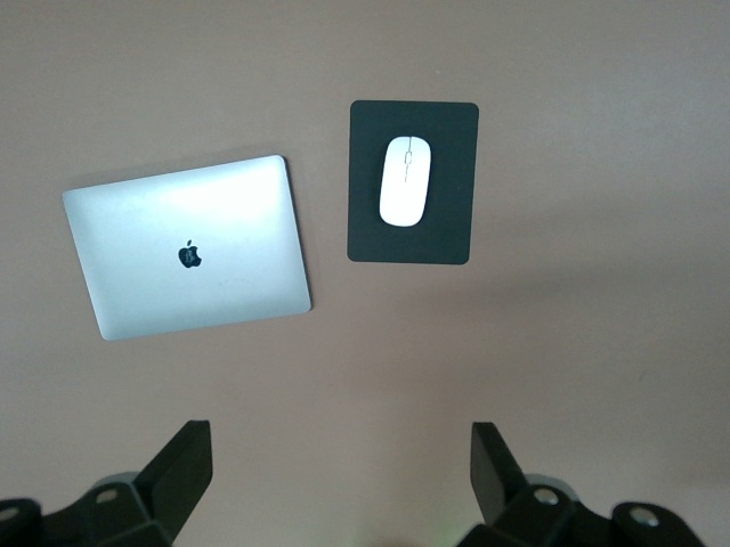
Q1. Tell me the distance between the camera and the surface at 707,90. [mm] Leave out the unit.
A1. 554

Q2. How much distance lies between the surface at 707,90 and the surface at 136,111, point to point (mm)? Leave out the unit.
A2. 731

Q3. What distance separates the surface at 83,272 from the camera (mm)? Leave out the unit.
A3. 608

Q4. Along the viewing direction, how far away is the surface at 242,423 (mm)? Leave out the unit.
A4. 655

